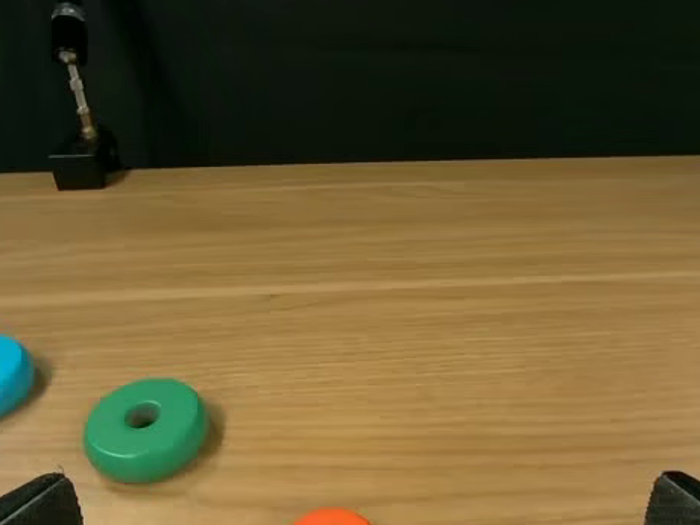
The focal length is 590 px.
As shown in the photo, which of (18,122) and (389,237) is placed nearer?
(389,237)

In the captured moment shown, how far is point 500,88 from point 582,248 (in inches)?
10.71

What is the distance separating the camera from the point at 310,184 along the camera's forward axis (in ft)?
1.866

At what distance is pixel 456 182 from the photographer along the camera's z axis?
57.0 centimetres

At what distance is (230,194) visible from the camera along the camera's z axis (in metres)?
0.551

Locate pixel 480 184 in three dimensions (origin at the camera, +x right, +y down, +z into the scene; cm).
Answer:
(12.4, -7.4, 56.6)

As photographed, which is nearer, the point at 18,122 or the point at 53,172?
the point at 53,172

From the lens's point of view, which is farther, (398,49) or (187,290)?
(398,49)

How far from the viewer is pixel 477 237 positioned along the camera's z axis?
0.474 metres

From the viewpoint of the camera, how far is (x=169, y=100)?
0.673 meters

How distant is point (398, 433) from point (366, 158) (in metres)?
0.456

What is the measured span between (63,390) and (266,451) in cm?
12.9

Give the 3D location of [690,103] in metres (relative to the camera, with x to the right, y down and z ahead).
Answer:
(0.384, -0.179, 0.665)

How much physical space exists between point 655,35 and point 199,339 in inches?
22.57

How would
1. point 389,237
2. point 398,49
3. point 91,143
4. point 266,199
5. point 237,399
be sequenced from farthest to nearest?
point 398,49 → point 91,143 → point 266,199 → point 389,237 → point 237,399

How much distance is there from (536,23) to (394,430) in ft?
1.648

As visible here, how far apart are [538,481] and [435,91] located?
49.1 cm

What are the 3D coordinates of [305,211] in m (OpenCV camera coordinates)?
(-0.038, -0.044, 0.520)

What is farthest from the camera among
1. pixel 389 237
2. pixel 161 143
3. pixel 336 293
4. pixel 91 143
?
pixel 161 143

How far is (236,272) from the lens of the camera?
0.435 m

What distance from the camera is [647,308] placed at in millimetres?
386

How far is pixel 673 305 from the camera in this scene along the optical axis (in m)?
0.389

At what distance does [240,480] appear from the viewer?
27.4 cm
